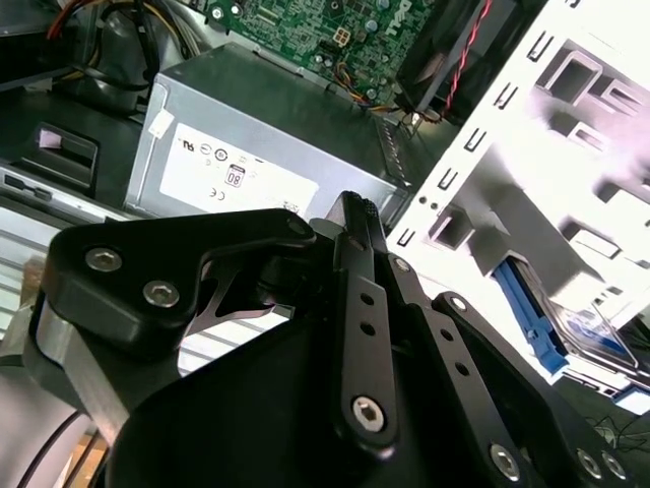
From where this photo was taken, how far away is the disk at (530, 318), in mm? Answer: 317
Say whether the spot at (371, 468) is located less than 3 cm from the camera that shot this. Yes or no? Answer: No.
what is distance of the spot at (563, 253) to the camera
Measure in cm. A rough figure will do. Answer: 28
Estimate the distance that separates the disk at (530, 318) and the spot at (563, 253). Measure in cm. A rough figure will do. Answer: 7
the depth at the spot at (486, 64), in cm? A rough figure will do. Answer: 18
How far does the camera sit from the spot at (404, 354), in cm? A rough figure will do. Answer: 9
